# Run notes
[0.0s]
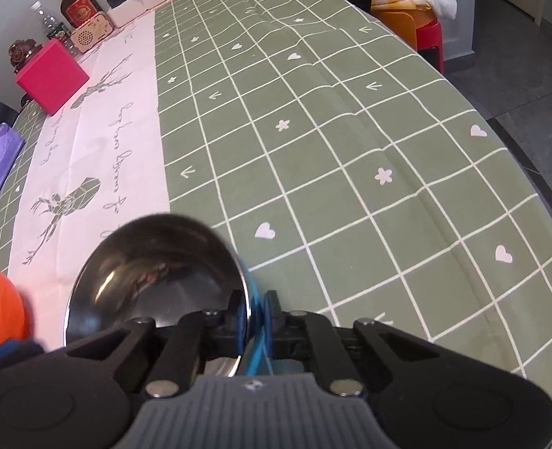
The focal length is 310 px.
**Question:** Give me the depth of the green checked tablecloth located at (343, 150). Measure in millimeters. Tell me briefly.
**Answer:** Depth: 247 millimeters.

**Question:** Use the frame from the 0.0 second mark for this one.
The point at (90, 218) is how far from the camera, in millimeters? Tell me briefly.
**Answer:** Roughly 303 millimeters.

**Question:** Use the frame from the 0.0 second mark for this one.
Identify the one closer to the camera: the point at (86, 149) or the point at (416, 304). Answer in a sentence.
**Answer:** The point at (416, 304) is nearer the lens.

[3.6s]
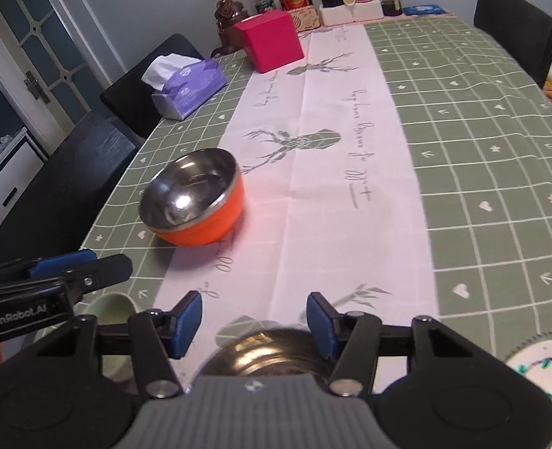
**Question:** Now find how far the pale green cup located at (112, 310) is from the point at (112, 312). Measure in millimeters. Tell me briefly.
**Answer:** 4 millimeters or so.

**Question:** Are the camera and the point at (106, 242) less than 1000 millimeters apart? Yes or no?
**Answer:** Yes

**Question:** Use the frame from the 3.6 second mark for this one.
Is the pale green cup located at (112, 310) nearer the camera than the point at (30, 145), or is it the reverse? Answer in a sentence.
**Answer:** The pale green cup located at (112, 310) sits closer.

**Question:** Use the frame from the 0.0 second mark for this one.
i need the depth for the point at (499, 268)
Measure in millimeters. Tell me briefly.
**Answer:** Around 170 millimeters.

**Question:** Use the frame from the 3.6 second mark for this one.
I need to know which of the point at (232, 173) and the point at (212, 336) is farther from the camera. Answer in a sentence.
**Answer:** The point at (232, 173) is further away.

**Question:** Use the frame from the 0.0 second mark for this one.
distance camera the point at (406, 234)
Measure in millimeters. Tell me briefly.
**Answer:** Around 202 millimeters.

